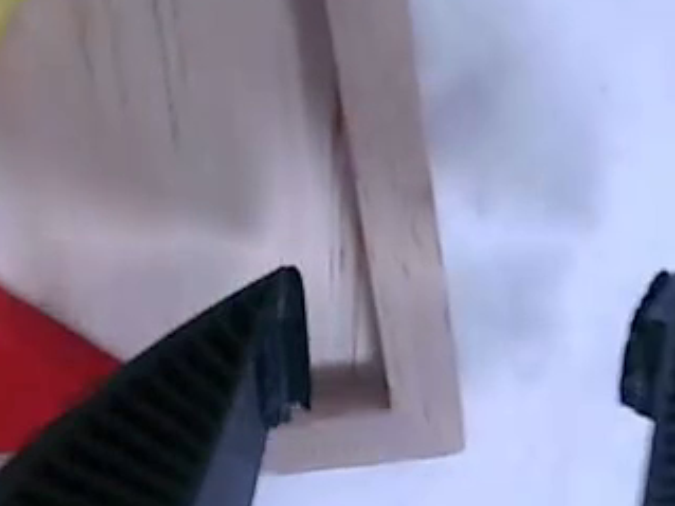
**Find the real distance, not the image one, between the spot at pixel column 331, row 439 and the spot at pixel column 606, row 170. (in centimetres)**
About 6.0 cm, straight-line.

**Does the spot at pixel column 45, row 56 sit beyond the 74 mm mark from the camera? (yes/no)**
Yes.

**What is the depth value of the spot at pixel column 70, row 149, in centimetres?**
The spot at pixel column 70, row 149 sits about 14.2 cm away.

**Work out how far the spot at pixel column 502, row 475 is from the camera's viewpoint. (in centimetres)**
Roughly 16.9 cm.

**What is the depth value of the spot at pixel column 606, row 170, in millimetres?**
It's roughly 144 mm from the lens.

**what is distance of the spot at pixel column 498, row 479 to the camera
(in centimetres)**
It's about 16.9 cm away.

